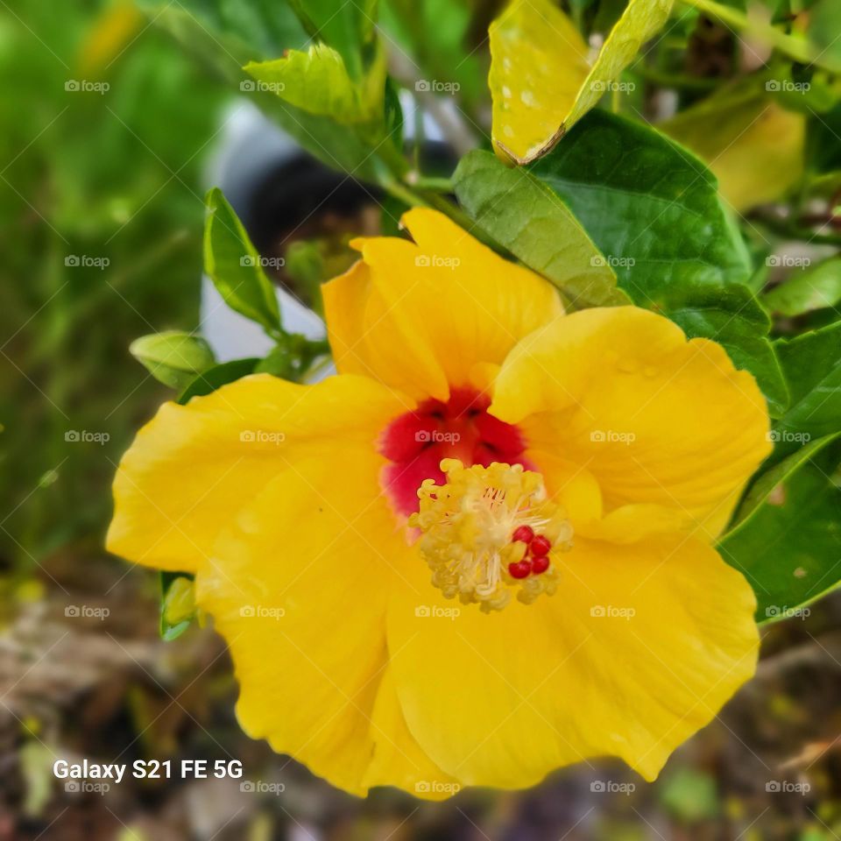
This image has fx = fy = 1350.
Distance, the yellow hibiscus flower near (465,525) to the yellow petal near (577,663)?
36 millimeters

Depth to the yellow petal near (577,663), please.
270 millimeters

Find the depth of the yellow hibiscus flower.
271 millimeters

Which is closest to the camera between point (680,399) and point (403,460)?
Point (680,399)

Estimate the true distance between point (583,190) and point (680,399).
50 millimeters

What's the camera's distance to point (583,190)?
272 millimeters

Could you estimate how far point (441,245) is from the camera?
256 millimeters

